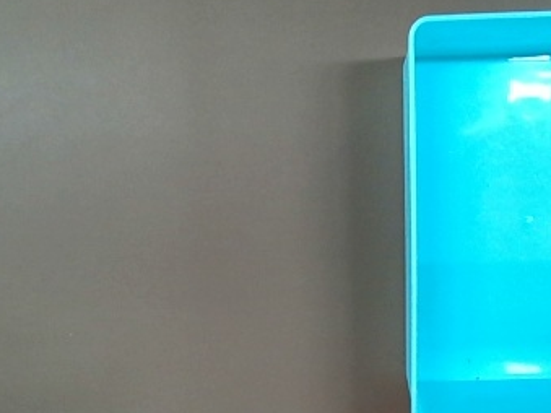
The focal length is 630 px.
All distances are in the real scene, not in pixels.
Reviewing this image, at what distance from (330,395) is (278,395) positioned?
0.05 m

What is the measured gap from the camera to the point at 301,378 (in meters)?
0.58

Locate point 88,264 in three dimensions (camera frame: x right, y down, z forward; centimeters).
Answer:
(-17.5, 5.5, 59.2)

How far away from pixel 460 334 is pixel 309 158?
21.3 centimetres

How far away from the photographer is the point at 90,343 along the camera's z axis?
59.5cm

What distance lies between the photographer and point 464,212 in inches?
22.22

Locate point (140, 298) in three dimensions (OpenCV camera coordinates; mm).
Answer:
(-126, 87, 590)

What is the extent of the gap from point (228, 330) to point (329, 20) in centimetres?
29.4

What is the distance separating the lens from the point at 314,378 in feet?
1.91

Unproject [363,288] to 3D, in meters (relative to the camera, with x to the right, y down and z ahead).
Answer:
(0.081, 0.076, 0.574)

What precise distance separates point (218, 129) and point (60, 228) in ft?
0.57

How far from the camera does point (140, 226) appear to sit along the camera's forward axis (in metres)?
0.59

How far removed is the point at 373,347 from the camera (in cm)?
57.5

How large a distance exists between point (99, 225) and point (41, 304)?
0.316 ft

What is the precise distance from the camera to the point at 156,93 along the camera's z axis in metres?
0.58

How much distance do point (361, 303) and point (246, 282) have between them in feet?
0.36

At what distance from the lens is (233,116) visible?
0.58m

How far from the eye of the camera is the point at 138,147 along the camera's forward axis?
0.58 m
